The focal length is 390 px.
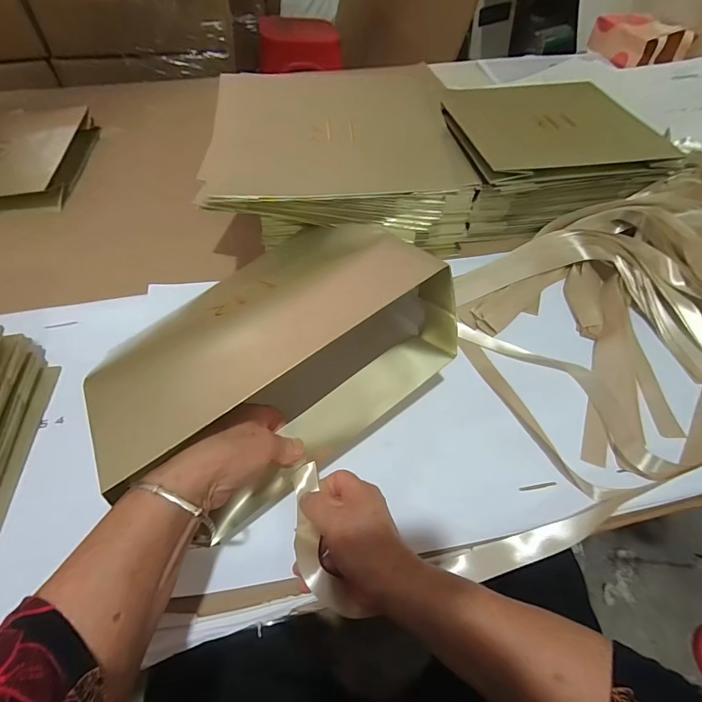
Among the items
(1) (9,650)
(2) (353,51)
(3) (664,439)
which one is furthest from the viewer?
(2) (353,51)

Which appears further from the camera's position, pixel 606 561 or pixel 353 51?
pixel 353 51

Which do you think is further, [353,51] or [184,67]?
[353,51]

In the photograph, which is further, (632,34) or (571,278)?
(632,34)

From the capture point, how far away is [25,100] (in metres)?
0.993

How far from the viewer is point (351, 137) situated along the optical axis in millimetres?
551

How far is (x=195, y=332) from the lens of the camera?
14.38 inches

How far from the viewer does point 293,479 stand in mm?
361

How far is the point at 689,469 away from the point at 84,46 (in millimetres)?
1622

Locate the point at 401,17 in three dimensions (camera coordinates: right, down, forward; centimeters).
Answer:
(19.5, -126.7, 153.9)

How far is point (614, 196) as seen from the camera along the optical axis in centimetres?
63.3

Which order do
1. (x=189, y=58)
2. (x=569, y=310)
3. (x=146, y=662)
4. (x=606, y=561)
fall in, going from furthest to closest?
(x=189, y=58)
(x=606, y=561)
(x=569, y=310)
(x=146, y=662)

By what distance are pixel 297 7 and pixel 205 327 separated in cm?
231.6

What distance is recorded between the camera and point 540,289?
57.4cm

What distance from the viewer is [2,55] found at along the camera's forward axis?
1083 millimetres

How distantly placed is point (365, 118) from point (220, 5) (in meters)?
0.896

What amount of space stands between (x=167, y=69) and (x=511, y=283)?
1.237 meters

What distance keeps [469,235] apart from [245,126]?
36.3 centimetres

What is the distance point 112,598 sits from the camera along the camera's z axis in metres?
0.216

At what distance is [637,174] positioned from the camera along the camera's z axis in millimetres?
588

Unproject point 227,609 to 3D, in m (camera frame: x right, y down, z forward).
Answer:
(-0.105, 0.221, 0.326)

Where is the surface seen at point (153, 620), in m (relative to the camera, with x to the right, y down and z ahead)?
(-0.126, 0.173, 0.243)

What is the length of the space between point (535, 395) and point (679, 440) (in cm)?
15.5
